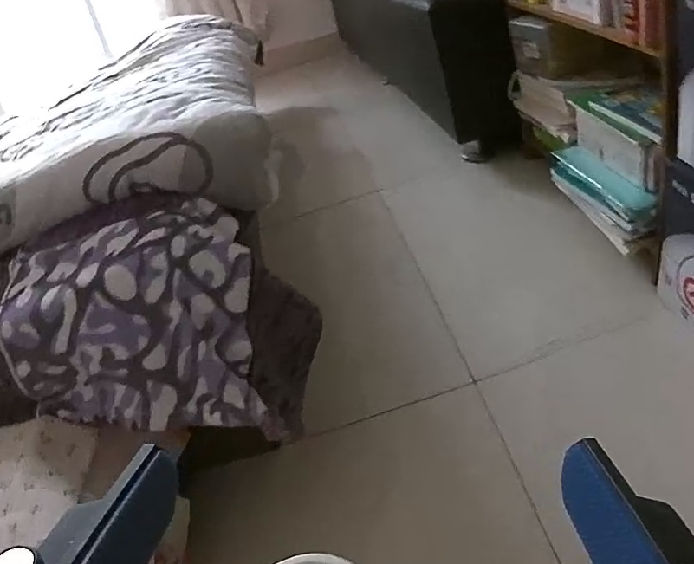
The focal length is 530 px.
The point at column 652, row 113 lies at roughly 69 cm from the camera.
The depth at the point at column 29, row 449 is 45 cm.
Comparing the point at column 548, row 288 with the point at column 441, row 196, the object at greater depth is the point at column 441, row 196.
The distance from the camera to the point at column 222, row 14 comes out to 210 cm.
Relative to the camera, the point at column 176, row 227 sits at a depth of 53 cm.
